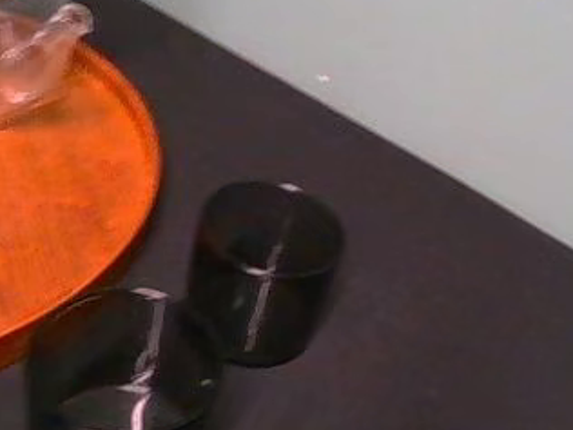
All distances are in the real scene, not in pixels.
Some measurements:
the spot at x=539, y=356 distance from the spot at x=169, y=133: 26 cm.
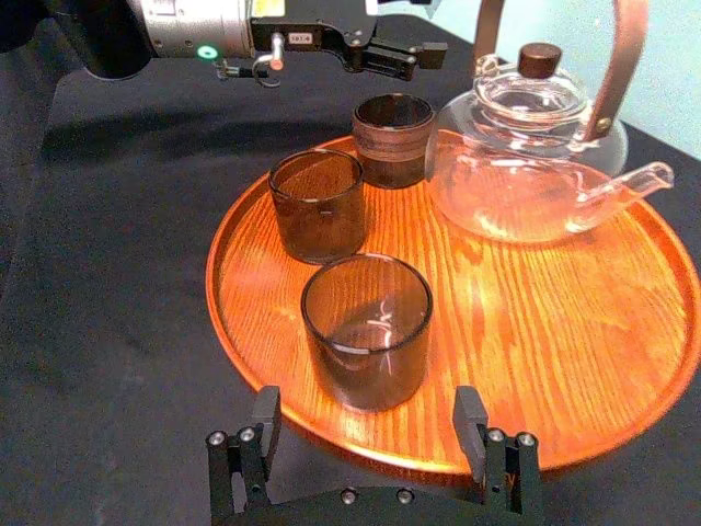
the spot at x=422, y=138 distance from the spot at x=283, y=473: 27 cm.
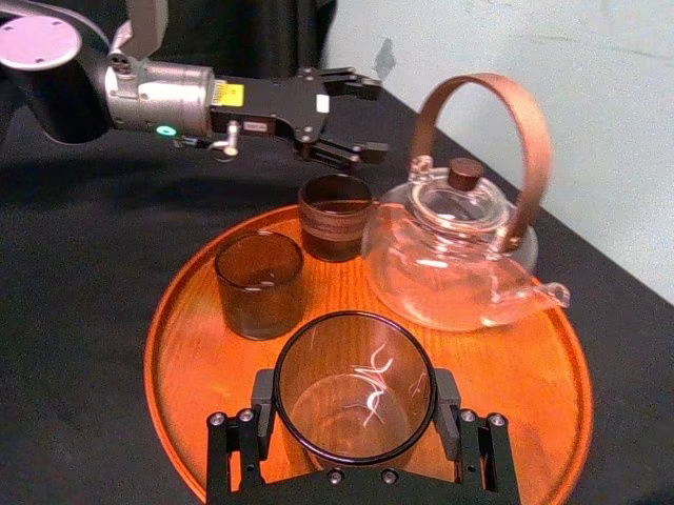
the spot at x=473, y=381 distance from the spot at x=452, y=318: 5 cm.
